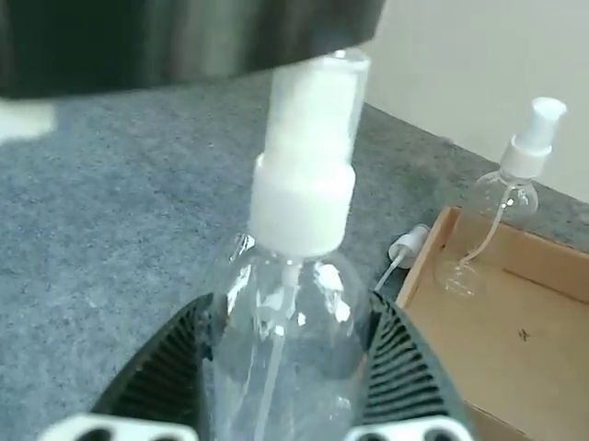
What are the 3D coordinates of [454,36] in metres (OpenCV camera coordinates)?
(0.154, -0.191, 0.431)

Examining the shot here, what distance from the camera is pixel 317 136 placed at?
0.09 meters

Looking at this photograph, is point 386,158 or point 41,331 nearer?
point 41,331

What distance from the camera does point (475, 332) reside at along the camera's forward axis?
0.28m

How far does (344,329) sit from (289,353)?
0.049ft

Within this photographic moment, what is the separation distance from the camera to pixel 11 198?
35.8 centimetres

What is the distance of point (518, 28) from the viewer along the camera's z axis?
0.39 meters

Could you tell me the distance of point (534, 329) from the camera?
0.29 metres

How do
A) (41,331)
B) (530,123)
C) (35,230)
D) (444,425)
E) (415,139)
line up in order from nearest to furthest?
(444,425) < (530,123) < (41,331) < (35,230) < (415,139)

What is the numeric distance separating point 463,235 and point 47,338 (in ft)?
0.94

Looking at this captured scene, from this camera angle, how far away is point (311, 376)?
10.8 cm

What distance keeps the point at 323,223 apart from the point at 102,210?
1.036 feet

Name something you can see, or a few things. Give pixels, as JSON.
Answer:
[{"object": "clear bottle", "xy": [277, 308]}]

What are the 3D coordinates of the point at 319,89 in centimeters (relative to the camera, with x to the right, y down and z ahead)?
(0.3, -2.6, 8.3)

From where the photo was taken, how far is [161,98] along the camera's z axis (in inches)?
20.23

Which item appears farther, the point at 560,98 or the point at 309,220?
the point at 560,98

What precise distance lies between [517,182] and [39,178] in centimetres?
39.2

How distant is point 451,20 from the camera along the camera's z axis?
426 millimetres
